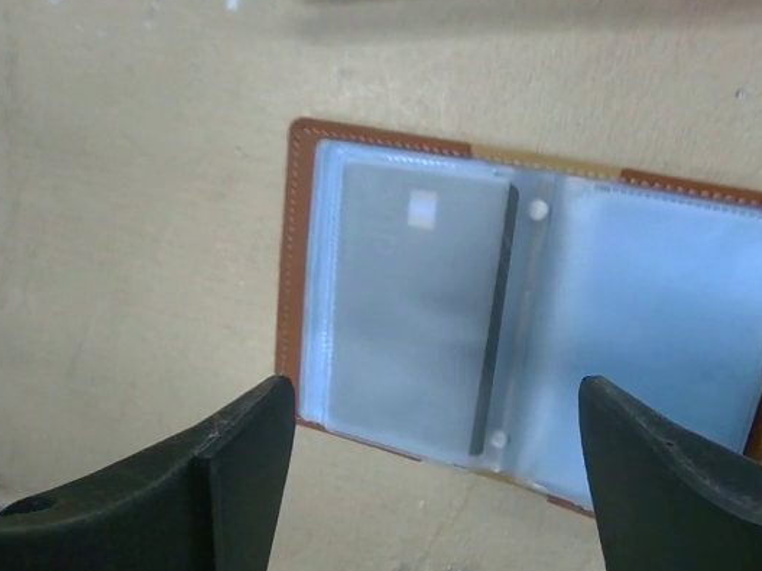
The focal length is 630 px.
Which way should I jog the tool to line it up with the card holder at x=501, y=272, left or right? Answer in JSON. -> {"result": "right"}
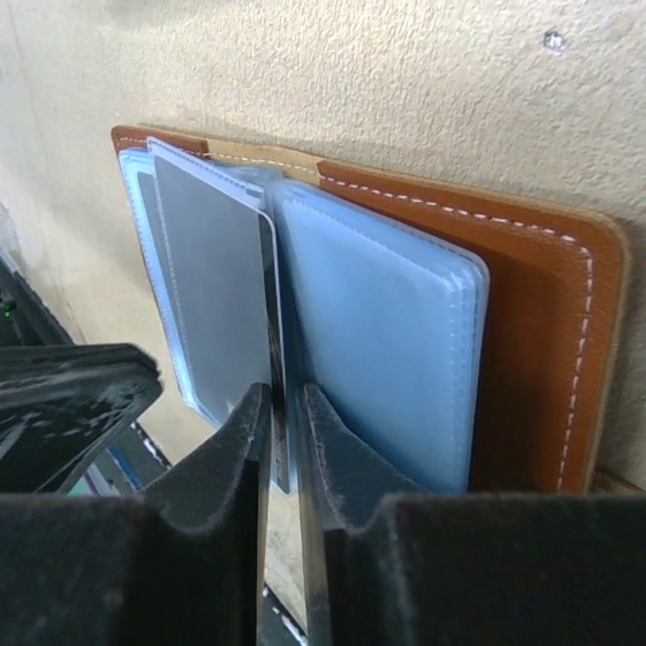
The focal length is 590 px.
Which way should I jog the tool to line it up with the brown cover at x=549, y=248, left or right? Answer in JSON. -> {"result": "right"}
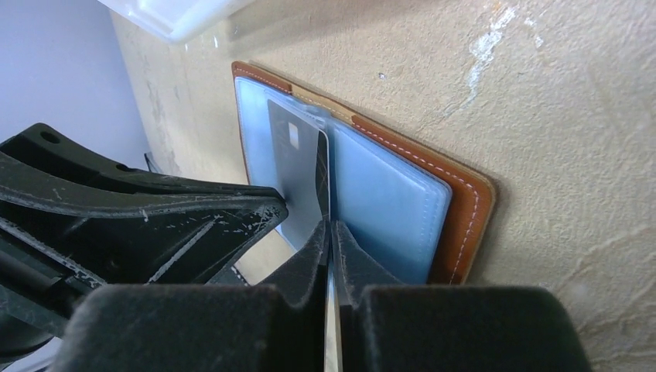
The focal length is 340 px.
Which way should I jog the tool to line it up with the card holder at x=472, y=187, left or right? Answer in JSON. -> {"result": "right"}
